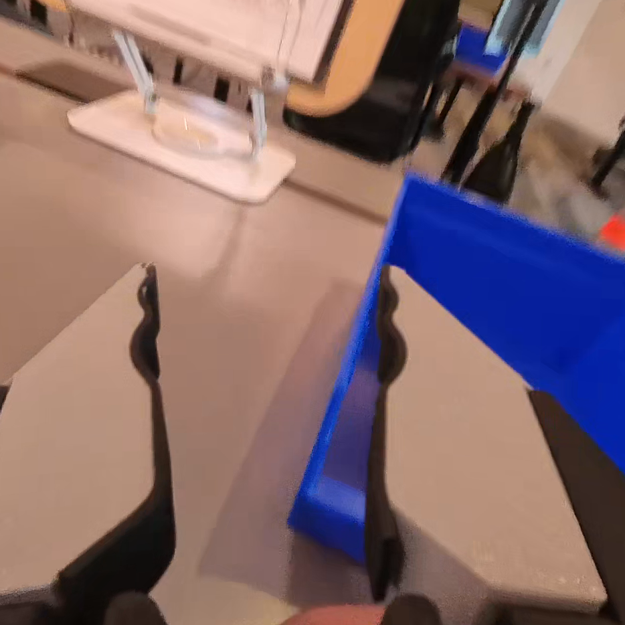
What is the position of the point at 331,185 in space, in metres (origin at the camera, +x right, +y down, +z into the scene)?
(0.020, -0.151, 0.646)

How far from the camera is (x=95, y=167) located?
0.49 meters

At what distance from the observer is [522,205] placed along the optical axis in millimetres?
3456

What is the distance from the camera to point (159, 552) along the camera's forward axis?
72 millimetres

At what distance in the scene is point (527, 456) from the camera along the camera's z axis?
0.08 meters

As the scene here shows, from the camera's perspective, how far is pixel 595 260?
440 mm

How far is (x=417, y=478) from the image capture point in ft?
0.25

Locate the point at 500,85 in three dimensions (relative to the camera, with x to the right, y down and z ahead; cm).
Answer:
(57.0, -69.7, 172.2)

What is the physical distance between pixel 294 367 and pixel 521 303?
0.705ft

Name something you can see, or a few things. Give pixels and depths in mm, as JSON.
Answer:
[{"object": "white stand", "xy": [184, 142], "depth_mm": 577}, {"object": "blue bin", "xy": [601, 344], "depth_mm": 462}]

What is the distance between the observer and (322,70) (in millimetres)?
450

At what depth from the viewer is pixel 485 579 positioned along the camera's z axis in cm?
6.4
